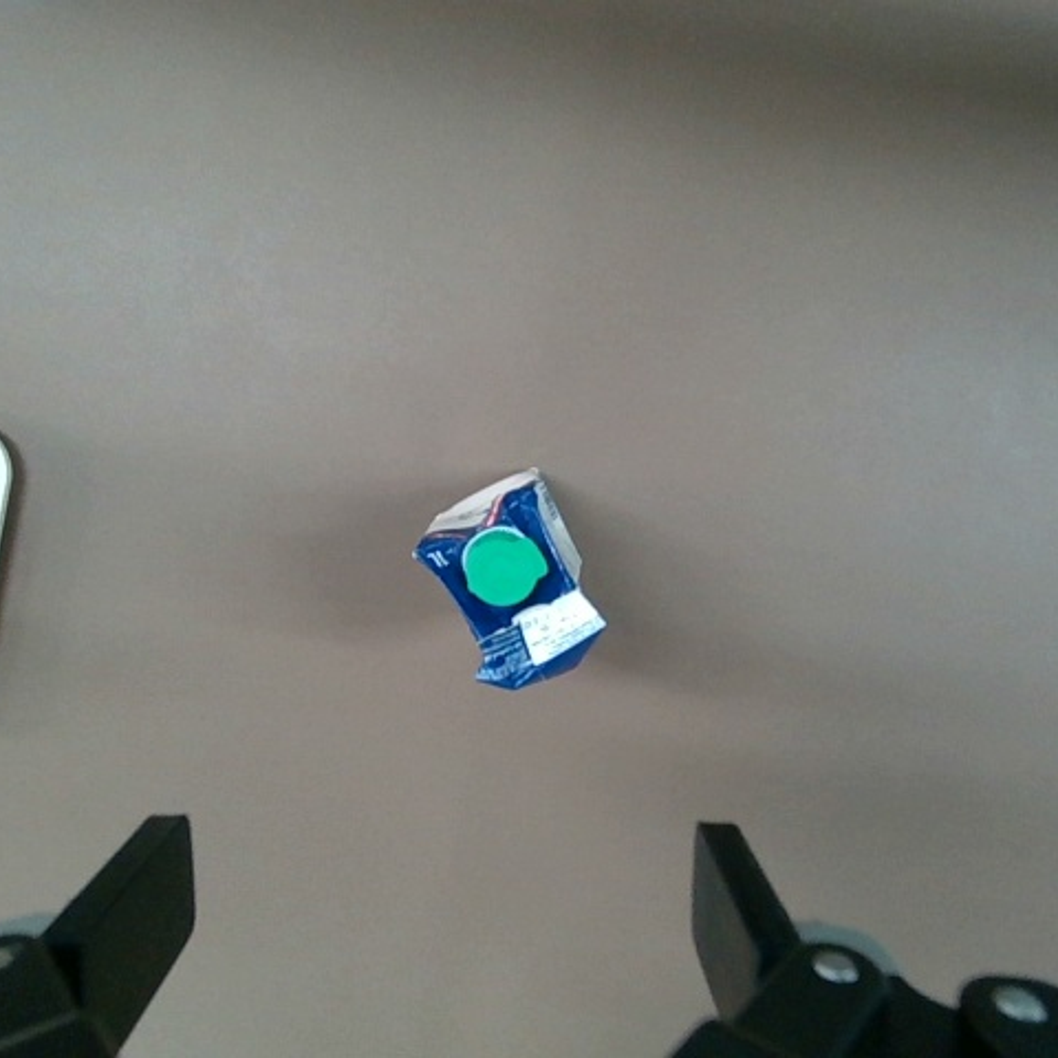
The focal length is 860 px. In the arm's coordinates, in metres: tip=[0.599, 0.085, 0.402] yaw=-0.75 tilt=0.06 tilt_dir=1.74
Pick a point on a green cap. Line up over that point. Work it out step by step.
Green cap: pixel (505, 567)
Where the gripper would land: (503, 628)
Error right in the picture ≈ 0.002 m
Error up in the picture ≈ 0.028 m
Picture right, in the arm's axes = (cos(yaw), sin(yaw)) = (cos(-0.75), sin(-0.75)) = (0.732, -0.682)
Picture up, in the arm's axes = (-sin(yaw), cos(yaw)) = (0.682, 0.732)
Move = error right * picture right + error up * picture up = 0.002 * (0.732, -0.682) + 0.028 * (0.682, 0.732) = (0.021, 0.019) m
New position = tip + move = (0.599, 0.085) + (0.021, 0.019) = (0.620, 0.104) m
Distance to move = sqrt(0.021^2 + 0.019^2) = 0.028 m
Lined up already (within 0.02 m)? 0.028 >= 0.02, so no
